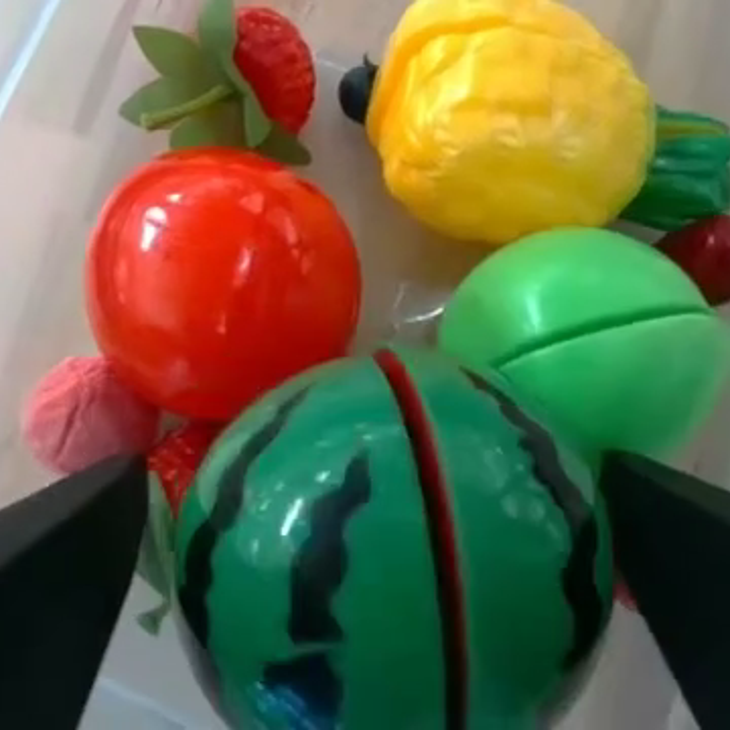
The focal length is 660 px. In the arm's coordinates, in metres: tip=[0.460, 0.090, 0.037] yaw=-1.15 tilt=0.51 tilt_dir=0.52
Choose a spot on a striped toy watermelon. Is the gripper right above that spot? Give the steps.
Striped toy watermelon: at (386, 548)
Going straight down, the gripper lands at: (390, 485)
Offset right in the picture ≈ -0.001 m
Offset up in the picture ≈ -0.007 m
Picture right, in the arm's axes = (cos(yaw), sin(yaw)) = (cos(-1.15), sin(-1.15)) = (0.408, -0.913)
Picture up, in the arm's axes = (-sin(yaw), cos(yaw)) = (0.913, 0.408)
Move = offset right × picture right + offset up × picture up = -0.001 × (0.408, -0.913) + (-0.007) × (0.913, 0.408) = (-0.007, -0.002) m
Goal = tip + move = (0.460, 0.090) + (-0.007, -0.002) = (0.453, 0.088) m
Distance to move = √((-0.007)² + (-0.002)²) = 0.007 m
Lined up (within 0.02 m)? 0.007 < 0.02, so yes
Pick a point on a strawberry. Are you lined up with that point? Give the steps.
Strawberry: at (264, 65)
Going straight down, the gripper lands at: (390, 485)
Offset right in the picture ≈ -0.024 m
Offset up in the picture ≈ 0.090 m
Picture right, in the arm's axes = (cos(yaw), sin(yaw)) = (cos(-1.15), sin(-1.15)) = (0.408, -0.913)
Picture up, in the arm's axes = (-sin(yaw), cos(yaw)) = (0.913, 0.408)
Move = offset right × picture right + offset up × picture up = -0.024 × (0.408, -0.913) + 0.090 × (0.913, 0.408) = (0.072, 0.059) m
Goal = tip + move = (0.460, 0.090) + (0.072, 0.059) = (0.532, 0.149) m
Distance to move = √(0.072² + 0.059²) = 0.093 m
Lined up (within 0.02 m)? 0.093 ≥ 0.02, so no
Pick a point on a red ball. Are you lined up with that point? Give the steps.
Red ball: at (220, 274)
Going straight down, the gripper lands at: (390, 485)
Offset right in the picture ≈ -0.029 m
Offset up in the picture ≈ 0.036 m
Picture right, in the arm's axes = (cos(yaw), sin(yaw)) = (cos(-1.15), sin(-1.15)) = (0.408, -0.913)
Picture up, in the arm's axes = (-sin(yaw), cos(yaw)) = (0.913, 0.408)
Move = offset right × picture right + offset up × picture up = -0.029 × (0.408, -0.913) + 0.036 × (0.913, 0.408) = (0.021, 0.041) m
Goal = tip + move = (0.460, 0.090) + (0.021, 0.041) = (0.481, 0.131) m
Distance to move = √(0.021² + 0.041²) = 0.046 m
Lined up (within 0.02 m)? 0.046 ≥ 0.02, so no
